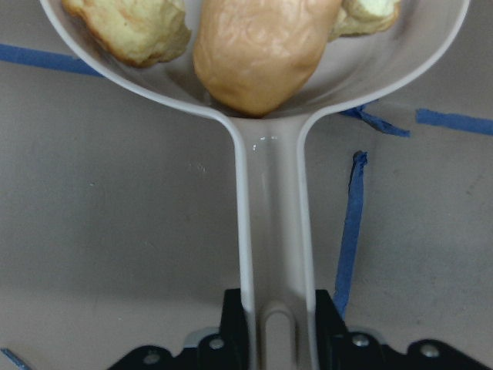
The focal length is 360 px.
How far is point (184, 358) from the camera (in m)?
0.11
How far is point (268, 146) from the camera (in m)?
0.15
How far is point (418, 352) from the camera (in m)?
0.10
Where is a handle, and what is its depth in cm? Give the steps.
Position in the image: (276, 261)
Endpoints: (239, 245), (311, 242)
Apparent size = √((311 − 239)² + (245 − 242)²) = 72 px
Actual size ≈ 2.8 cm
Depth = focal length × actual size ÷ apparent size = 360 × 2.8 ÷ 72 = 14.0 cm
